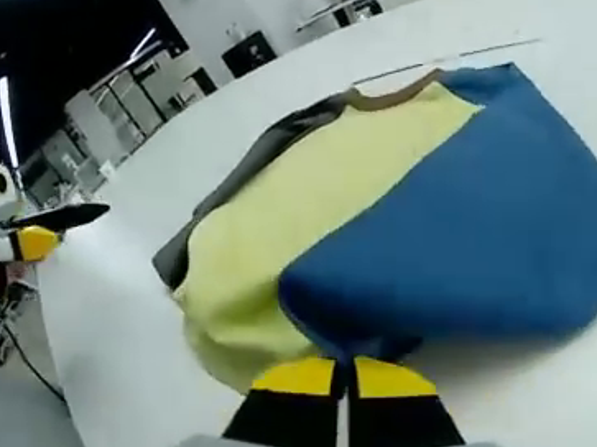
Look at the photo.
How far off is point 555,421 from point 275,17? Report lengths in metres. A rough figure will do.
about 3.1 m
Which is the more faraway one, point 548,74 or point 219,92?
point 219,92
Let me check the distance from point 198,79 to point 222,84. Report lengths in metres. A rough figure will do.
about 0.4 m
